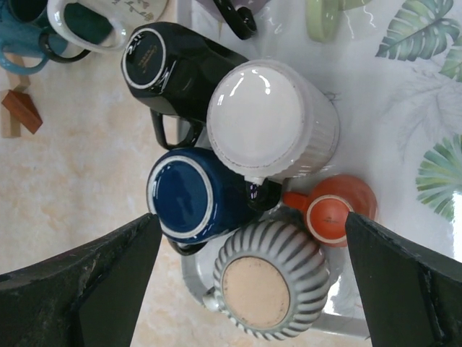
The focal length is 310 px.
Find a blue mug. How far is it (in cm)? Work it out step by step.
Position in the image: (195, 191)
Edge pixels: (172, 150), (219, 235)
Span in the image = √((219 - 172)² + (235 - 150)²) = 97 px
Physical span ≈ 8.2 cm
Distance from the camera = focal length × physical span / span in the image = 310 × 8.2 / 97 = 26.2 cm
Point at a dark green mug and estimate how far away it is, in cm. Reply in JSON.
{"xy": [89, 24], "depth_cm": 38.8}
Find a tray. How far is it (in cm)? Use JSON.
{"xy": [410, 71], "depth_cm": 26.8}
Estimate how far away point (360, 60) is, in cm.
28.4
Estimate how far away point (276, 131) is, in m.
0.214
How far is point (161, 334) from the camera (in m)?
0.391
